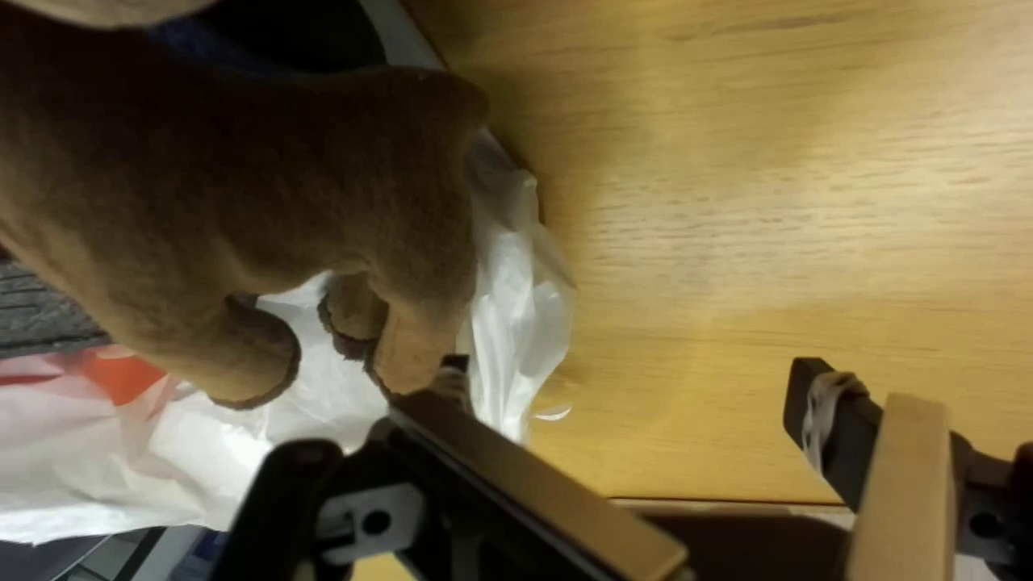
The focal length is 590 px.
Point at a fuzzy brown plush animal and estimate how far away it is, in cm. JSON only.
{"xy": [206, 184], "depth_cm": 11.9}
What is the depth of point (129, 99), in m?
0.110
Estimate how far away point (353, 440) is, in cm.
25.8
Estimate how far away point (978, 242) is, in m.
0.173
